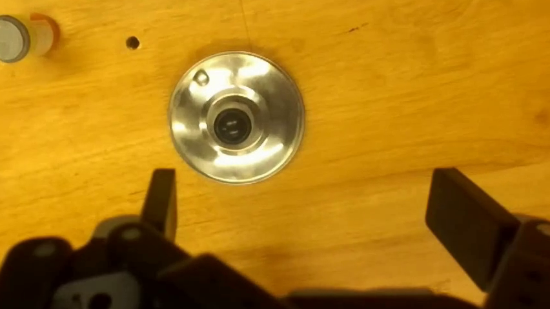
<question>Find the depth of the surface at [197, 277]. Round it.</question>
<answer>9 centimeters</answer>
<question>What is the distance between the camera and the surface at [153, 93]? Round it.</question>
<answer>33 centimeters</answer>
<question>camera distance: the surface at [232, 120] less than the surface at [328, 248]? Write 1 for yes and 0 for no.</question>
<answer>1</answer>
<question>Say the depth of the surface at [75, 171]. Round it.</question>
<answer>35 centimeters</answer>
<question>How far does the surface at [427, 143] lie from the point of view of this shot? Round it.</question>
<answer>35 centimeters</answer>
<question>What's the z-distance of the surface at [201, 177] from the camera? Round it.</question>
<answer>35 centimeters</answer>
